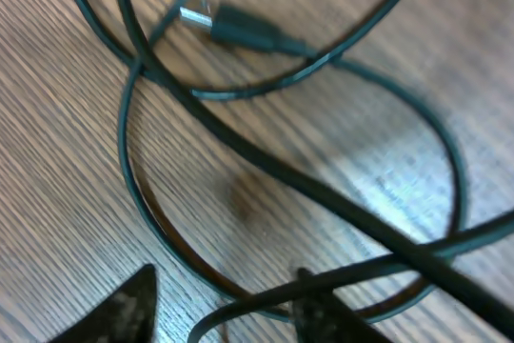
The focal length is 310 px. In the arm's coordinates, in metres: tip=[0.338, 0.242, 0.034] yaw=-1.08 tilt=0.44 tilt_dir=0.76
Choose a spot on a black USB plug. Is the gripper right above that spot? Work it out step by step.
Black USB plug: pixel (234, 28)
Spot straight below the gripper: (237, 246)
Offset right in the image: about -0.002 m
Offset up in the image: about 0.090 m
Image right, in the arm's axes = (cos(yaw), sin(yaw)) = (cos(-1.08), sin(-1.08)) = (0.471, -0.882)
Image up, in the arm's axes = (-sin(yaw), cos(yaw)) = (0.882, 0.471)
Move = offset right * image right + offset up * image up = -0.002 * (0.471, -0.882) + 0.090 * (0.882, 0.471) = (0.078, 0.044) m
Goal = tip + move = (0.338, 0.242) + (0.078, 0.044) = (0.416, 0.286) m
Length of the move = sqrt(0.078^2 + 0.044^2) = 0.090 m
Lined up (within 0.02 m)? 0.090 >= 0.02, so no
